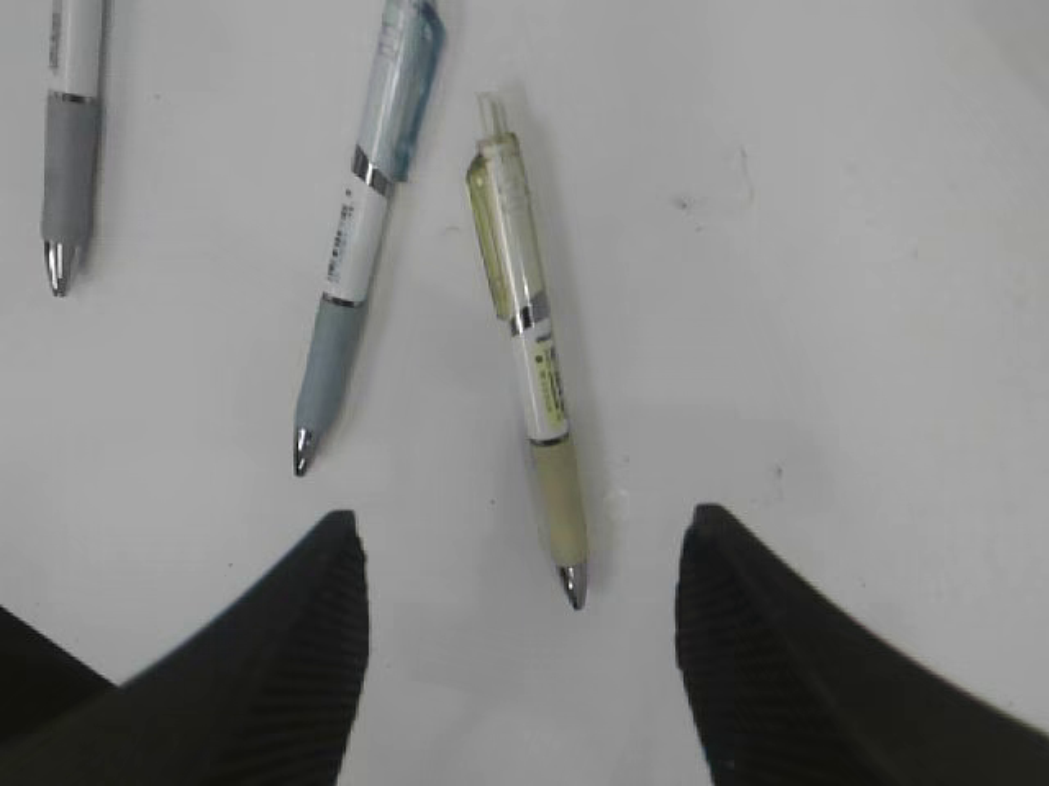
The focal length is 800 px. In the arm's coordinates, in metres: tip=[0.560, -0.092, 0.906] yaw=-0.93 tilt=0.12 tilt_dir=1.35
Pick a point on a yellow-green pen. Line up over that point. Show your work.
Yellow-green pen: at (526, 347)
Where the gripper would land: (543, 326)
Gap right in the image ~ -0.004 m
Gap up in the image ~ -0.006 m
Image right, in the arm's axes = (cos(yaw), sin(yaw)) = (cos(-0.93), sin(-0.93)) = (0.598, -0.802)
Image up, in the arm's axes = (-sin(yaw), cos(yaw)) = (0.802, 0.598)
Move = gap right * image right + gap up * image up = -0.004 * (0.598, -0.802) + (-0.006) * (0.802, 0.598) = (-0.007, 0.000) m
New position = tip + move = (0.560, -0.092) + (-0.007, 0.000) = (0.553, -0.092) m
Length of the move = sqrt((-0.007)**2 + 0.000**2) = 0.007 m
Already lined up (within 0.02 m)? 0.007 < 0.02, so yes
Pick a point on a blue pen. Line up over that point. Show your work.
Blue pen: at (363, 230)
Where the gripper would land: (543, 326)
Gap right in the image ~ -0.049 m
Gap up in the image ~ 0.026 m
Image right, in the arm's axes = (cos(yaw), sin(yaw)) = (cos(-0.93), sin(-0.93)) = (0.598, -0.802)
Image up, in the arm's axes = (-sin(yaw), cos(yaw)) = (0.802, 0.598)
Move = gap right * image right + gap up * image up = -0.049 * (0.598, -0.802) + 0.026 * (0.802, 0.598) = (-0.008, 0.055) m
New position = tip + move = (0.560, -0.092) + (-0.008, 0.055) = (0.552, -0.037) m
Length of the move = sqrt((-0.008)**2 + 0.055**2) = 0.056 m
Already lined up (within 0.02 m)? 0.056 >= 0.02, so no
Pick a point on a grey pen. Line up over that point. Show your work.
Grey pen: at (69, 115)
Where the gripper would land: (543, 326)
Gap right in the image ~ -0.129 m
Gap up in the image ~ 0.055 m
Image right, in the arm's axes = (cos(yaw), sin(yaw)) = (cos(-0.93), sin(-0.93)) = (0.598, -0.802)
Image up, in the arm's axes = (-sin(yaw), cos(yaw)) = (0.802, 0.598)
Move = gap right * image right + gap up * image up = -0.129 * (0.598, -0.802) + 0.055 * (0.802, 0.598) = (-0.033, 0.136) m
New position = tip + move = (0.560, -0.092) + (-0.033, 0.136) = (0.527, 0.044) m
Length of the move = sqrt((-0.033)**2 + 0.136**2) = 0.140 m
Already lined up (within 0.02 m)? 0.140 >= 0.02, so no
